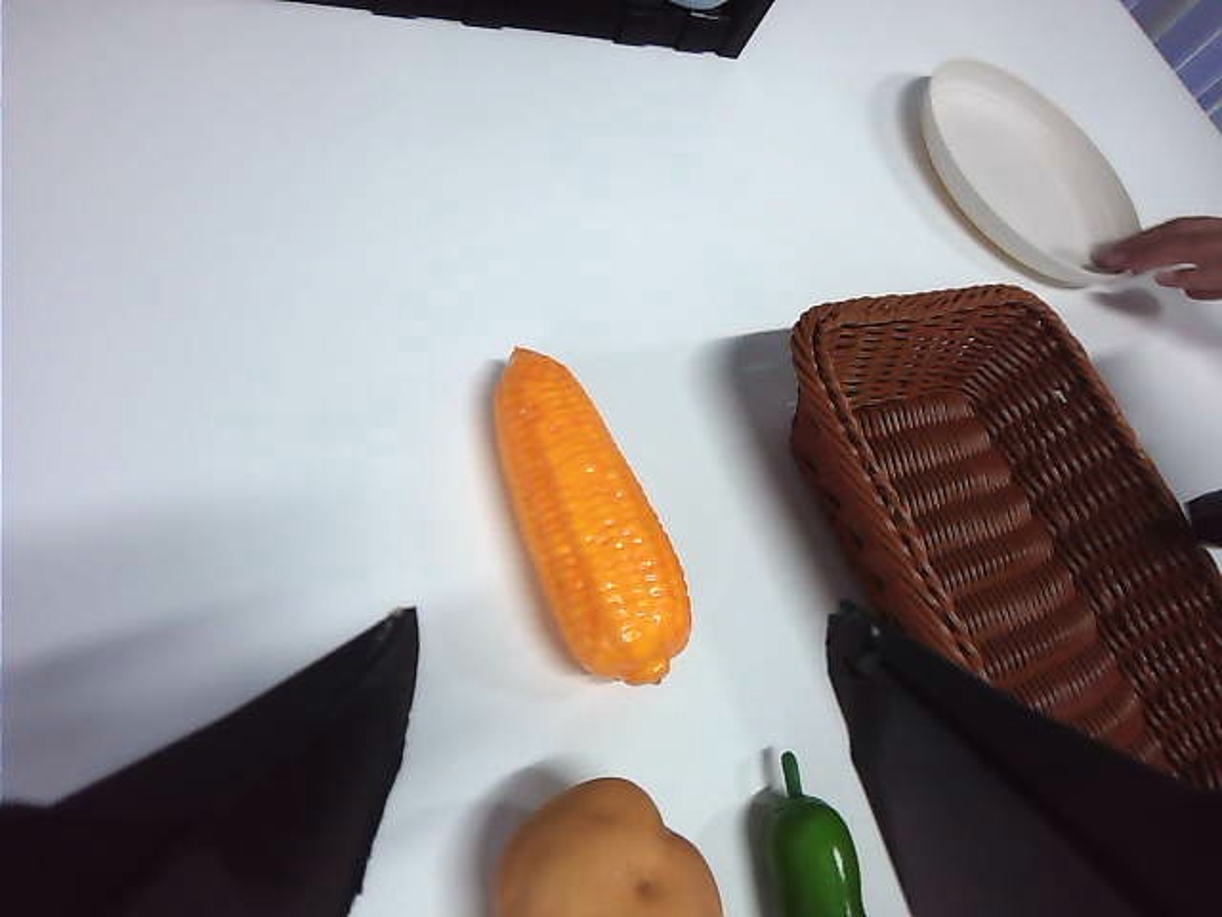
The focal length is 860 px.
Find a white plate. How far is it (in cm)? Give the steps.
Location: (1016, 163)
Opposite edges: (930, 78), (1097, 246)
Span in the image = √((1097 − 930)² + (246 − 78)²) = 237 px
Actual span ≈ 17.8 cm
Distance = focal length × actual span ÷ span in the image = 860 × 17.8 ÷ 237 = 64.6 cm
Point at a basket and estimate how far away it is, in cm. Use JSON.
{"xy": [1003, 514], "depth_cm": 43.9}
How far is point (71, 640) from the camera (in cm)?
26.3
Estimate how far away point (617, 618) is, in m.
0.289
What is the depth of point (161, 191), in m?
0.345
